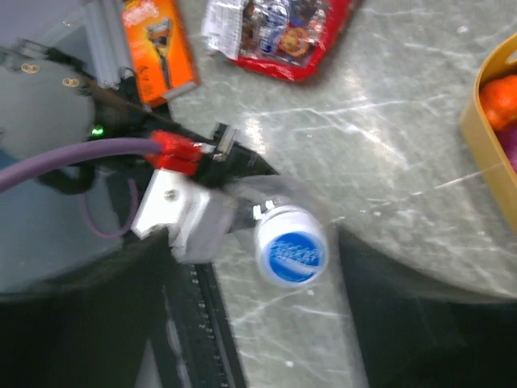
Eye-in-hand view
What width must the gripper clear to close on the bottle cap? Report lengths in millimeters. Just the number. 31
